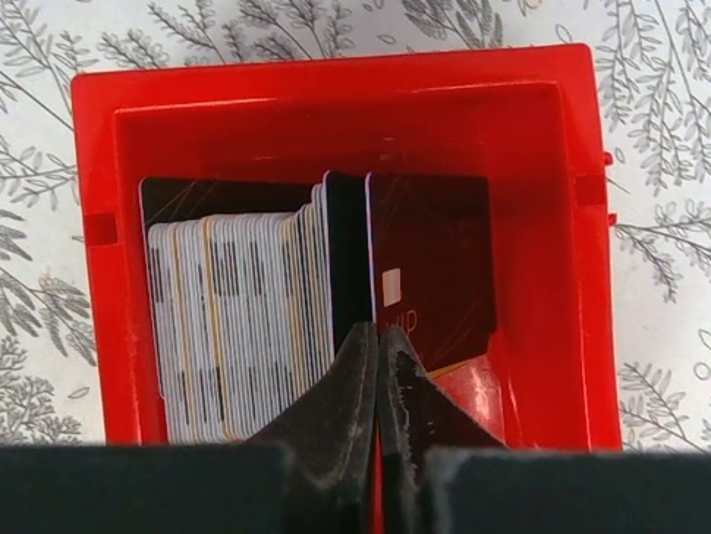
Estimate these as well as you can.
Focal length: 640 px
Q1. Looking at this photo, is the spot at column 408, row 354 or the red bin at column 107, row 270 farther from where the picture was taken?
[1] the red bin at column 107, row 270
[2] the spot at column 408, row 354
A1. [1] the red bin at column 107, row 270

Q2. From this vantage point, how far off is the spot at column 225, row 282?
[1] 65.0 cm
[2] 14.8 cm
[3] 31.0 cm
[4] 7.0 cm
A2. [2] 14.8 cm

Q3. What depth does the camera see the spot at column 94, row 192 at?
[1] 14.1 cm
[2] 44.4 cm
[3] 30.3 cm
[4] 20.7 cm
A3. [1] 14.1 cm

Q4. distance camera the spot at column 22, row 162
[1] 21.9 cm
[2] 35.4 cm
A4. [1] 21.9 cm

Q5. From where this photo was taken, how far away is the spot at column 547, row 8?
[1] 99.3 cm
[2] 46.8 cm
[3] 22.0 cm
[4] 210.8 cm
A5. [3] 22.0 cm

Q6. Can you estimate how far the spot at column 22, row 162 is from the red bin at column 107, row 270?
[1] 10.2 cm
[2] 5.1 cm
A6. [1] 10.2 cm

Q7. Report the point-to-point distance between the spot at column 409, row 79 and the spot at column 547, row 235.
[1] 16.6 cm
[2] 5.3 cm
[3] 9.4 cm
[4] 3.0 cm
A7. [2] 5.3 cm

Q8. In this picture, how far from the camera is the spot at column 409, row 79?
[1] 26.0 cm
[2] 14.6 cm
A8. [2] 14.6 cm

